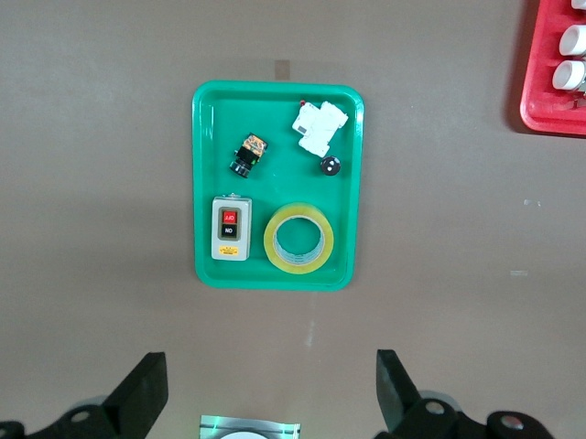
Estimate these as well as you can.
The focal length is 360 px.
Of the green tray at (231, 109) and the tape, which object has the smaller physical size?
The tape

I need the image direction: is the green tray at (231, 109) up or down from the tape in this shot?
Up

